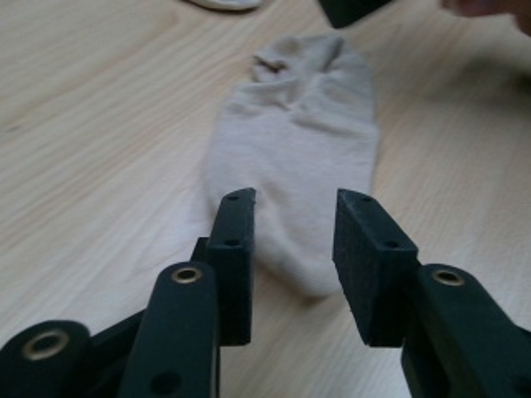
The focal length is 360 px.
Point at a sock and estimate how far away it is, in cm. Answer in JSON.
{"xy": [292, 148], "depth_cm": 18.4}
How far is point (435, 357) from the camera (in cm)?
6.6
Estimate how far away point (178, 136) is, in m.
0.189
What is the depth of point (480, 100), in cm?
22.6
